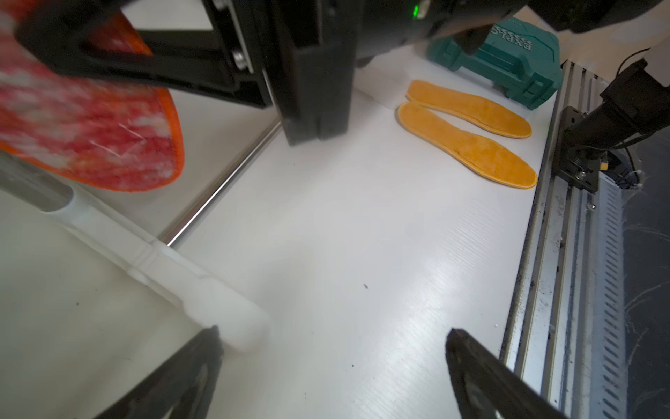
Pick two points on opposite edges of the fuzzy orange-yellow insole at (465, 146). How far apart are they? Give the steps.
True size ≈ 23.8 cm
Edge pixels: (397, 110), (535, 183)
Size in the image = √((535 − 397)² + (183 − 110)²) = 156 px
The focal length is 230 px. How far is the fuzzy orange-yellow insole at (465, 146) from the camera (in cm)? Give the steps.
Distance from the camera = focal length × true size ÷ size in the image = 230 × 23.8 ÷ 156 = 35.1 cm
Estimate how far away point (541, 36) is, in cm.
47.4
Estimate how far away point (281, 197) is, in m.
0.279
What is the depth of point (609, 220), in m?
0.355
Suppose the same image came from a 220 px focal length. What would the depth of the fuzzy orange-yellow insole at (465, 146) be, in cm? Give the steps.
Distance from the camera = focal length × true size ÷ size in the image = 220 × 23.8 ÷ 156 = 33.6 cm
